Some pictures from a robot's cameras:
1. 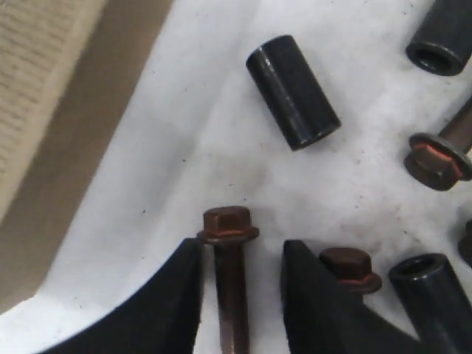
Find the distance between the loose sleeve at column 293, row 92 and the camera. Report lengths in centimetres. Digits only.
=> 11.3
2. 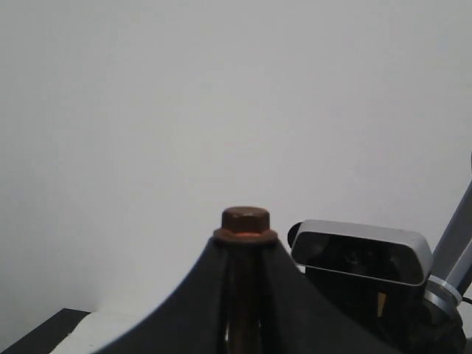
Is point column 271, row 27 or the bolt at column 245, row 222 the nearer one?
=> bolt at column 245, row 222
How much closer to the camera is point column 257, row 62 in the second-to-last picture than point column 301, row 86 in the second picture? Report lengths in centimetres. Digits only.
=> 51.5
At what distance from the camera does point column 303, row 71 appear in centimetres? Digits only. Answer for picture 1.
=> 11.3
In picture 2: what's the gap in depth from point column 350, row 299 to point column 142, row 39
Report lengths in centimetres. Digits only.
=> 42.0
